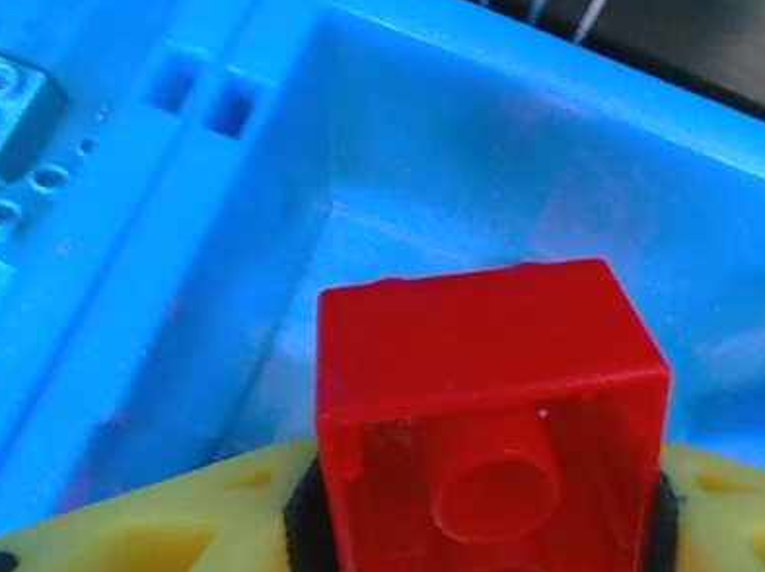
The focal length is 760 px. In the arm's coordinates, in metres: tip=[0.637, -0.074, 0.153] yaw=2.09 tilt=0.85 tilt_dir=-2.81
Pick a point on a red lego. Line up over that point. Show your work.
Red lego: pixel (483, 380)
Spot straight below the gripper: (483, 479)
Offset right in the picture: about -0.005 m
Offset up in the picture: about 0.009 m
Picture right, in the arm's axes = (cos(yaw), sin(yaw)) = (cos(2.09), sin(2.09)) = (-0.496, 0.868)
Picture up, in the arm's axes = (-sin(yaw), cos(yaw)) = (-0.868, -0.496)
Move = offset right * picture right + offset up * picture up = -0.005 * (-0.496, 0.868) + 0.009 * (-0.868, -0.496) = (-0.005, -0.009) m
New position = tip + move = (0.637, -0.074) + (-0.005, -0.009) = (0.632, -0.083) m
Length of the move = sqrt((-0.005)^2 + (-0.009)^2) = 0.010 m
Lined up before the move (within 0.02 m)? 0.010 < 0.02, so yes
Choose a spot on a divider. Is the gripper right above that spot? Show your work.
Divider: pixel (211, 125)
Spot straight below the gripper: (483, 479)
Offset right in the picture: about -0.042 m
Offset up in the picture: about 0.056 m
Picture right, in the arm's axes = (cos(yaw), sin(yaw)) = (cos(2.09), sin(2.09)) = (-0.496, 0.868)
Picture up, in the arm's axes = (-sin(yaw), cos(yaw)) = (-0.868, -0.496)
Move = offset right * picture right + offset up * picture up = -0.042 * (-0.496, 0.868) + 0.056 * (-0.868, -0.496) = (-0.028, -0.064) m
New position = tip + move = (0.637, -0.074) + (-0.028, -0.064) = (0.609, -0.138) m
Length of the move = sqrt((-0.028)^2 + (-0.064)^2) = 0.070 m
Lined up (within 0.02 m)? 0.070 >= 0.02, so no
